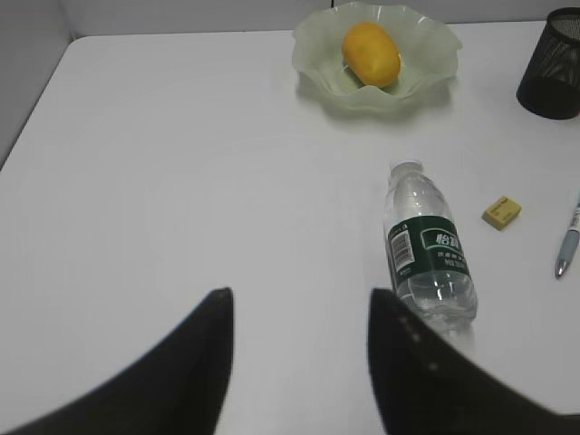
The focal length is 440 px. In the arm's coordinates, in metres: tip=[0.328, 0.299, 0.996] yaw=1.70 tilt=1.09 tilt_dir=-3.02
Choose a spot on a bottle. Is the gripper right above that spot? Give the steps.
Bottle: pixel (431, 281)
Spot straight below the gripper: below the picture
Gap right in the picture: about 0.108 m
Gap up in the picture: about 0.129 m
Picture right, in the arm's axes = (cos(yaw), sin(yaw)) = (cos(1.70), sin(1.70)) = (-0.129, 0.992)
Picture up, in the arm's axes = (-sin(yaw), cos(yaw)) = (-0.992, -0.129)
Move = gap right * picture right + gap up * picture up = 0.108 * (-0.129, 0.992) + 0.129 * (-0.992, -0.129) = (-0.142, 0.090) m
Target = tip + move = (0.328, 0.299) + (-0.142, 0.090) = (0.186, 0.389) m
Distance to move = sqrt((-0.142)^2 + 0.090^2) = 0.168 m
Lined up (within 0.02 m)? 0.168 >= 0.02, so no
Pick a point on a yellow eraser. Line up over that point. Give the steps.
Yellow eraser: pixel (504, 210)
Spot straight below the gripper: below the picture
Gap right in the picture: about 0.208 m
Gap up in the picture: about 0.232 m
Picture right, in the arm's axes = (cos(yaw), sin(yaw)) = (cos(1.70), sin(1.70)) = (-0.129, 0.992)
Picture up, in the arm's axes = (-sin(yaw), cos(yaw)) = (-0.992, -0.129)
Move = gap right * picture right + gap up * picture up = 0.208 * (-0.129, 0.992) + 0.232 * (-0.992, -0.129) = (-0.257, 0.176) m
Target = tip + move = (0.328, 0.299) + (-0.257, 0.176) = (0.071, 0.475) m
Distance to move = sqrt((-0.257)^2 + 0.176^2) = 0.311 m
Lined up before moving (within 0.02 m)? 0.311 >= 0.02, so no
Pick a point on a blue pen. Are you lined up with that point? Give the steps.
Blue pen: pixel (568, 246)
Spot straight below the gripper: below the picture
Gap right in the picture: about 0.255 m
Gap up in the picture: about 0.191 m
Picture right, in the arm's axes = (cos(yaw), sin(yaw)) = (cos(1.70), sin(1.70)) = (-0.129, 0.992)
Picture up, in the arm's axes = (-sin(yaw), cos(yaw)) = (-0.992, -0.129)
Move = gap right * picture right + gap up * picture up = 0.255 * (-0.129, 0.992) + 0.191 * (-0.992, -0.129) = (-0.222, 0.228) m
Target = tip + move = (0.328, 0.299) + (-0.222, 0.228) = (0.106, 0.527) m
Distance to move = sqrt((-0.222)^2 + 0.228^2) = 0.318 m
Lined up (within 0.02 m)? 0.318 >= 0.02, so no
